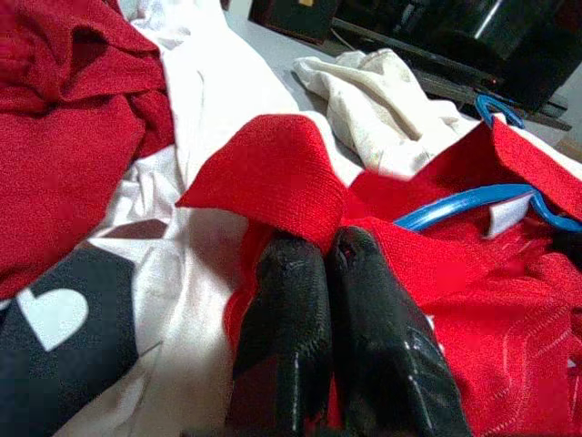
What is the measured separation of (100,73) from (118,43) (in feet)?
0.099

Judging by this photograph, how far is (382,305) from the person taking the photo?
2.51 inches

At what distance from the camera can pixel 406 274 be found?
10.7cm

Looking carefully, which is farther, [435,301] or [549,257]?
[549,257]

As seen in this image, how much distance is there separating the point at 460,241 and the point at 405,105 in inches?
13.14

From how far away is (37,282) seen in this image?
0.116 meters

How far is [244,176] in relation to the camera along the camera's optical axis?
0.104 meters

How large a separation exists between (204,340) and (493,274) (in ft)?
0.346

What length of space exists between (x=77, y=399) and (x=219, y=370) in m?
0.041

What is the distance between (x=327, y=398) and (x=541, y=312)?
0.102 metres

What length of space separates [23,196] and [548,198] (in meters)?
0.206

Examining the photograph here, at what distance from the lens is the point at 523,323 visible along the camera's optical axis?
0.409 feet

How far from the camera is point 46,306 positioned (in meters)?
0.113

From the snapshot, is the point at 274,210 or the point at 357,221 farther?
the point at 357,221

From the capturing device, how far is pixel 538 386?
0.113 metres

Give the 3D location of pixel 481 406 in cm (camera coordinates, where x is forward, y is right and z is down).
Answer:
(10.1, 5.0, 5.4)

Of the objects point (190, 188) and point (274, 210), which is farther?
point (190, 188)

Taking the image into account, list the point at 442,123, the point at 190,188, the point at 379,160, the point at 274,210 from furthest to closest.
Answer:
1. the point at 442,123
2. the point at 379,160
3. the point at 190,188
4. the point at 274,210

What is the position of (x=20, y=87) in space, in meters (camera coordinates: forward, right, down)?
(0.189, -0.148, -0.066)

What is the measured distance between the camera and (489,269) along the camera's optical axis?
125 millimetres

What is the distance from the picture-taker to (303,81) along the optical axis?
0.497 meters

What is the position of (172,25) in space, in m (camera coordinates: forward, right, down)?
(0.311, -0.110, -0.162)

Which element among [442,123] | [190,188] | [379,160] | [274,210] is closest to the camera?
[274,210]
